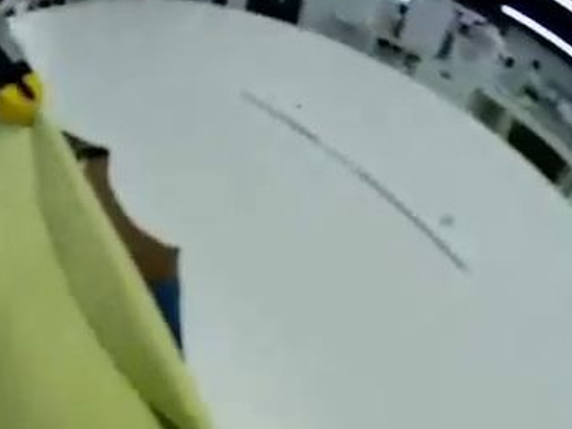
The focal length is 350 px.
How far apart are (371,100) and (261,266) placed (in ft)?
1.380

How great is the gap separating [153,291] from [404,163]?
0.296 metres

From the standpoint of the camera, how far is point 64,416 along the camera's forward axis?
0.302ft

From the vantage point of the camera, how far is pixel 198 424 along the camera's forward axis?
0.324ft

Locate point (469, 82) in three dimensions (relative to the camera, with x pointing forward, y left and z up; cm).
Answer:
(181.9, -112.6, 85.8)

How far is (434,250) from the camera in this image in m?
0.254

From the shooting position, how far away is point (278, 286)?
180 millimetres

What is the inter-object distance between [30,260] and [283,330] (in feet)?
0.440

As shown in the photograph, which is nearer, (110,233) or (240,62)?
(110,233)

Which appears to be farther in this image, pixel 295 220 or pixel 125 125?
pixel 125 125

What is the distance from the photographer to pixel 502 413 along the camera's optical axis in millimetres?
157

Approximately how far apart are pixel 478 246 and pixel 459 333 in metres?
0.117

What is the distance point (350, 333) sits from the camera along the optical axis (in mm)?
170

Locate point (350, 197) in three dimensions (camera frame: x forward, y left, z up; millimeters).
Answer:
(272, -50, 15)

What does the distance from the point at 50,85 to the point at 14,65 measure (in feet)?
0.339

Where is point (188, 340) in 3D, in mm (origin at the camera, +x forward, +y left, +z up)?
(142, 42, -55)

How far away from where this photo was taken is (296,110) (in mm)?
387

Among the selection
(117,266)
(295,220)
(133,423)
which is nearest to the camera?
(133,423)

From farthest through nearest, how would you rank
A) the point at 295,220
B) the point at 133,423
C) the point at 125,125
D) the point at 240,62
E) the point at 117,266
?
1. the point at 240,62
2. the point at 125,125
3. the point at 295,220
4. the point at 117,266
5. the point at 133,423

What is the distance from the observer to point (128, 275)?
13.7 centimetres

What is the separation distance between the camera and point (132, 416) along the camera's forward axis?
101 mm

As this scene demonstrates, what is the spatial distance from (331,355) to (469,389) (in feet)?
0.299

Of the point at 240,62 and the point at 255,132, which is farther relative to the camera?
the point at 240,62
